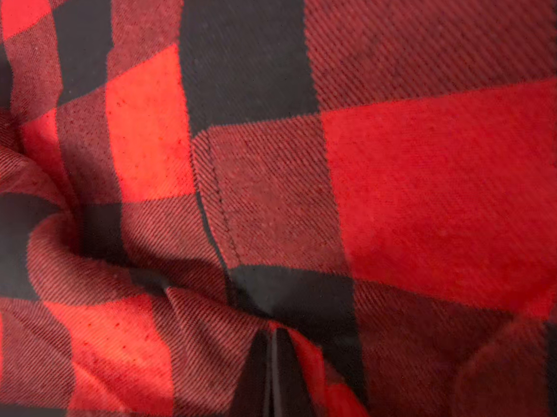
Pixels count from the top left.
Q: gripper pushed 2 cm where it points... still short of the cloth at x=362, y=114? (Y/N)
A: N.
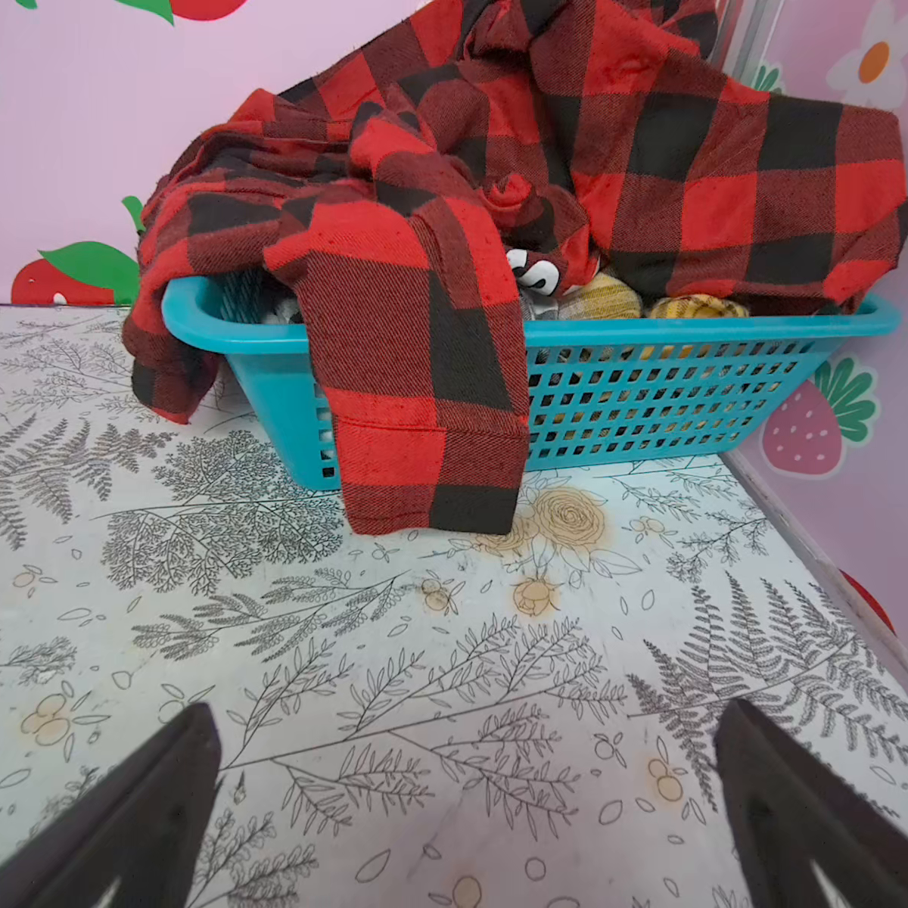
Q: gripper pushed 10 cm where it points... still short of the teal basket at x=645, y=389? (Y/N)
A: Y.
